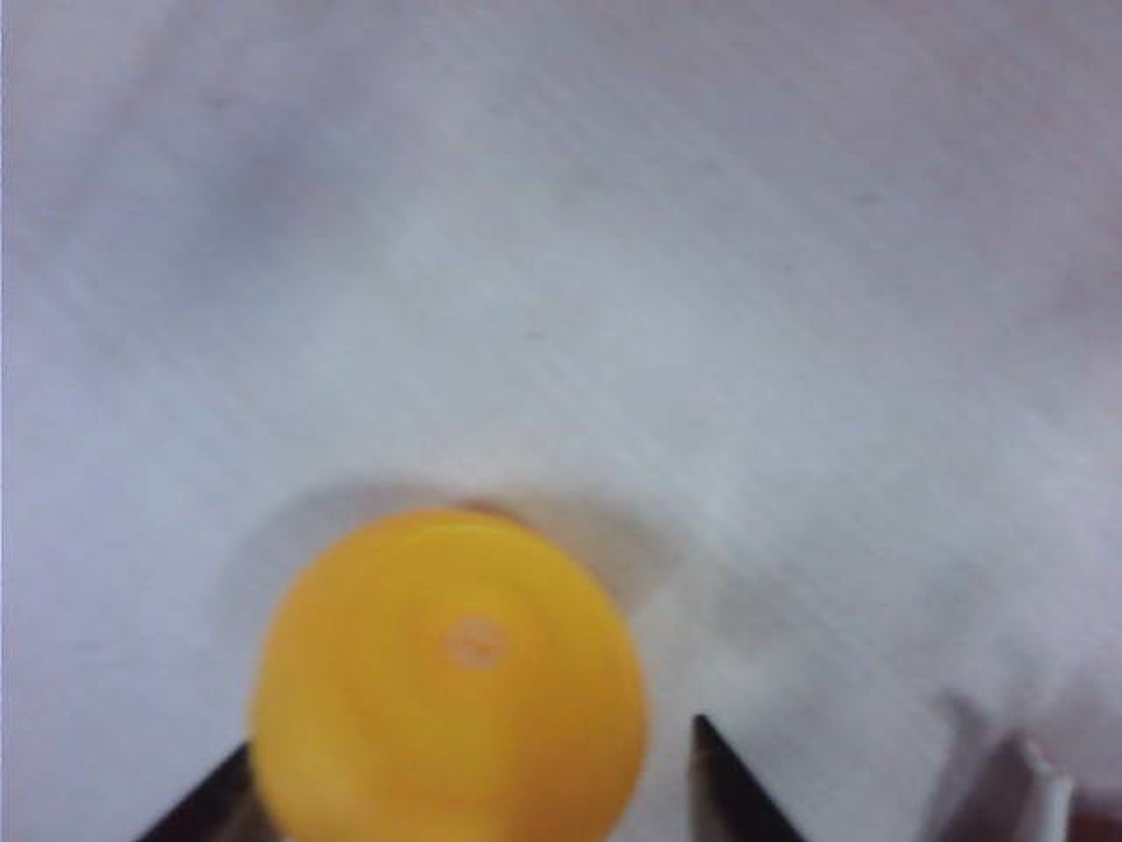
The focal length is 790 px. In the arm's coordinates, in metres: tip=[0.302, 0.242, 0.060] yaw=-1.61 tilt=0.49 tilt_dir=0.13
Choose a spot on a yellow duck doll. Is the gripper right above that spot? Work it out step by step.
Yellow duck doll: at (451, 674)
Spot straight below the gripper: (496, 728)
Gap right in the image ≈ -0.004 m
Gap up in the image ≈ 0.009 m
Image right, in the arm's axes = (cos(yaw), sin(yaw)) = (cos(-1.61), sin(-1.61)) = (-0.039, -0.999)
Image up, in the arm's axes = (-sin(yaw), cos(yaw)) = (0.999, -0.039)
Move = gap right · image right + gap up · image up = -0.004 · (-0.039, -0.999) + 0.009 · (0.999, -0.039) = (0.009, 0.004) m
Target = tip + move = (0.302, 0.242) + (0.009, 0.004) = (0.311, 0.246) m
Length of the move = √(0.009² + 0.004²) = 0.010 m
Lined up (within 0.02 m)? 0.010 < 0.02, so yes
